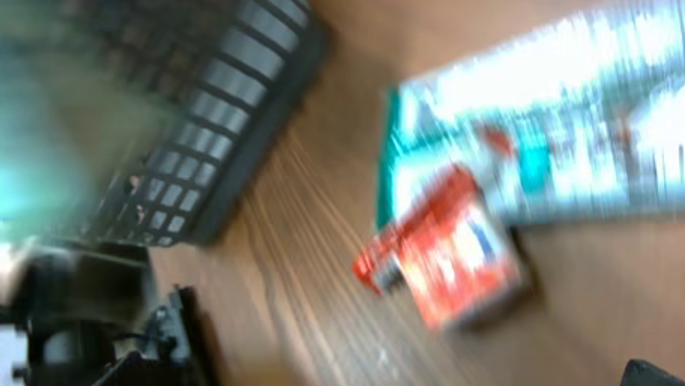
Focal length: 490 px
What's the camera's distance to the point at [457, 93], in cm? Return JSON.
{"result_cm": 36.1}

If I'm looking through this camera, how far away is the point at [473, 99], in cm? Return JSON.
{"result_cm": 34.6}

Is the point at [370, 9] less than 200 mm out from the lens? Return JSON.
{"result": false}

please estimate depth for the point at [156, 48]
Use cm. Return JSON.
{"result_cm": 47.4}

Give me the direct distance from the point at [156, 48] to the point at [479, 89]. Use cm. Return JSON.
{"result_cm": 30.6}

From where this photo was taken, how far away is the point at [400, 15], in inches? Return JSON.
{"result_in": 18.8}

